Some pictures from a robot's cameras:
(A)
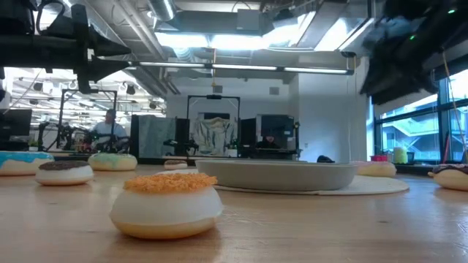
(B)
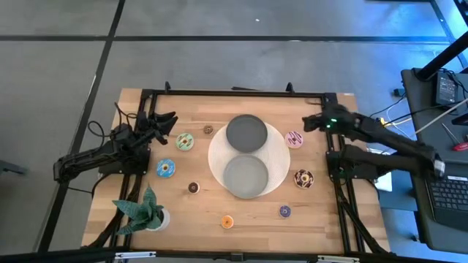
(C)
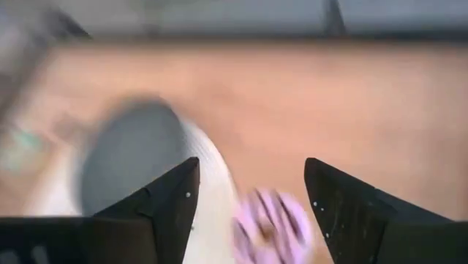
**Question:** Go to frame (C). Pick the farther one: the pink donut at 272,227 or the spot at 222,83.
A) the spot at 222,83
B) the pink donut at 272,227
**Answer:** A)

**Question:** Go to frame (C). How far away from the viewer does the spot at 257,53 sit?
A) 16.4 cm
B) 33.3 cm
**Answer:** B)

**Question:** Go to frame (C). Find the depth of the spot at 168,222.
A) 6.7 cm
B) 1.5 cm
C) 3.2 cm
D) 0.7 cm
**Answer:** A)

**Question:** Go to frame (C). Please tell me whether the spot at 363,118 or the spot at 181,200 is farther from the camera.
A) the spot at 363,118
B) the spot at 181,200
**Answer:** A)

